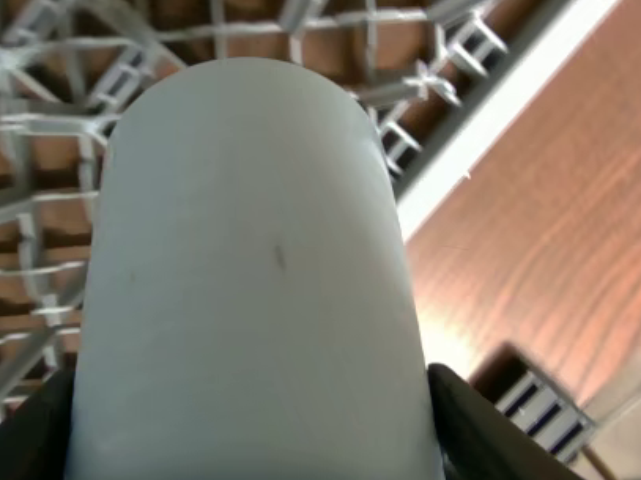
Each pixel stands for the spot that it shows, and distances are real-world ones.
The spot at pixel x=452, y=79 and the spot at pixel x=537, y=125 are 6.3 centimeters apart.
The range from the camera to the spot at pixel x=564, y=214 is 31.7 centimeters.
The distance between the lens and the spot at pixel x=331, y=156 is 9.8 centimeters.
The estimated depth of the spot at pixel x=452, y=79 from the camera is 27.5 centimeters.
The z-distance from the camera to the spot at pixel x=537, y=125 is 30.2 centimeters.
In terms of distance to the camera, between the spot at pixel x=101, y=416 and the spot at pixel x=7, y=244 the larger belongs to the spot at pixel x=7, y=244.
